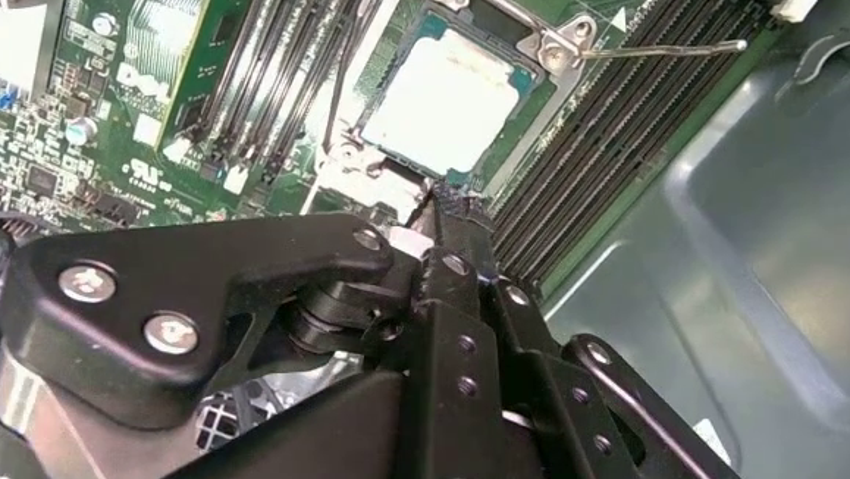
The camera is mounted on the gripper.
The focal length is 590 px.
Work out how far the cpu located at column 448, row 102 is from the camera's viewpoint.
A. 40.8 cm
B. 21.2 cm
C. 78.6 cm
B.

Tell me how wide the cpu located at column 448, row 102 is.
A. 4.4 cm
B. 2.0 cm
A.

